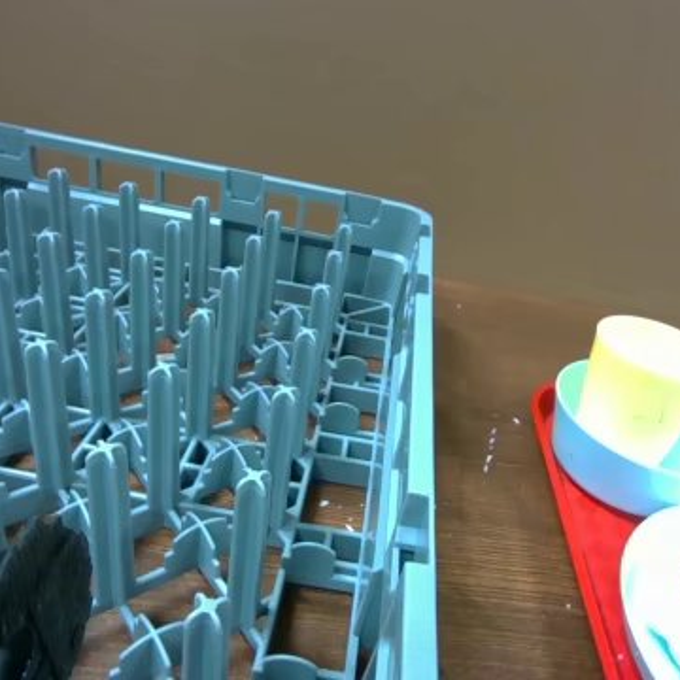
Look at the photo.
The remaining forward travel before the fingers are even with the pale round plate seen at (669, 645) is 11.5 centimeters.
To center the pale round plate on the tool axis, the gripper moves 12.5 centimeters to the right and 17.0 centimeters down.
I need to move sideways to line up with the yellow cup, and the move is 14.7 centimeters to the right.
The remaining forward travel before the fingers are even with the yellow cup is 23.1 centimeters.
